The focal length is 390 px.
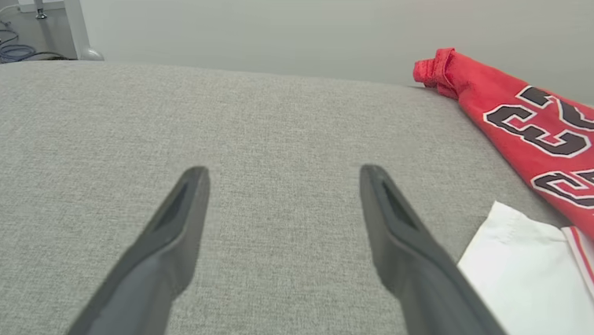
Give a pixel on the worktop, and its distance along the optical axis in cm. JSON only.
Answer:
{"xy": [4, 212], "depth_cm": 22.3}

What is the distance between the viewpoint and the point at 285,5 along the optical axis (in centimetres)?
58.6

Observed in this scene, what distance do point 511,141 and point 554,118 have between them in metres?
0.051

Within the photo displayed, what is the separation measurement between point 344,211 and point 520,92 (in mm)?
228

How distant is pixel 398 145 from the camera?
318mm

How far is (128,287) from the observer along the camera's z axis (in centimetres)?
6.7

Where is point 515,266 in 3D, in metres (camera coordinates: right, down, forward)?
(0.125, 0.056, 0.229)

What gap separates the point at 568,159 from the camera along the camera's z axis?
293mm

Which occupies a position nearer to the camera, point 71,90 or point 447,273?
point 447,273

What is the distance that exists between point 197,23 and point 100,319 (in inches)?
24.61

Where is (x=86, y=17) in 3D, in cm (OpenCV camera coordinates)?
(-35.9, -25.7, 61.8)

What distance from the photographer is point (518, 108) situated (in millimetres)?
351

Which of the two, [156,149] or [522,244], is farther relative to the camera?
[156,149]

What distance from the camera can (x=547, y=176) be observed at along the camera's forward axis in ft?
0.927

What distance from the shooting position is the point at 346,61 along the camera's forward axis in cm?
64.3

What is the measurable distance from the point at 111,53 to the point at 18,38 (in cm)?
84.6

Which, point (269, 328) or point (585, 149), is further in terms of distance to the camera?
point (585, 149)

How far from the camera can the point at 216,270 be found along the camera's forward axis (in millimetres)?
210

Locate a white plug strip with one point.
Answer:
(56, 3)
